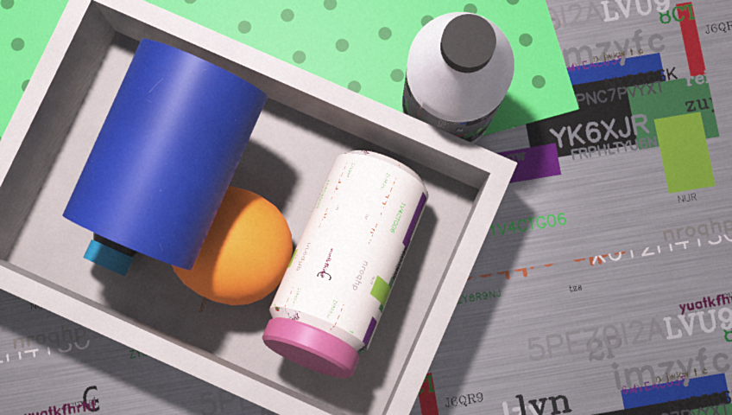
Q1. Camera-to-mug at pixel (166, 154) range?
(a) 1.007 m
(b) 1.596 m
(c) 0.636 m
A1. (c) 0.636 m

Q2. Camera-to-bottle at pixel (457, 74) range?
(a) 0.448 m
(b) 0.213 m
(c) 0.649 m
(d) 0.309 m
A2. (c) 0.649 m

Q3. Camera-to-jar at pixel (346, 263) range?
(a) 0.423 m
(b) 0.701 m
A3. (b) 0.701 m

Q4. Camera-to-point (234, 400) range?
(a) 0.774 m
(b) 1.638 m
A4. (a) 0.774 m

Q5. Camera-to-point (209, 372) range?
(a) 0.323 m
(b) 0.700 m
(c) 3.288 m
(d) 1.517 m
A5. (b) 0.700 m

